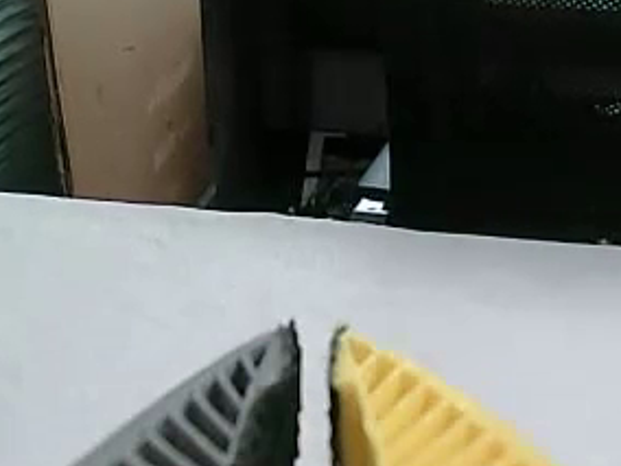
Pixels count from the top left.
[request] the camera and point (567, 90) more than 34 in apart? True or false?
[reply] false
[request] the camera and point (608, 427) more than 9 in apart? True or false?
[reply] true
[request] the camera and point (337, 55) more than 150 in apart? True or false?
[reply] false
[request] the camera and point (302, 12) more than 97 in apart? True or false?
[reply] false
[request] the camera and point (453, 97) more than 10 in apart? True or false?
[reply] true
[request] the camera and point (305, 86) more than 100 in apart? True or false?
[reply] false
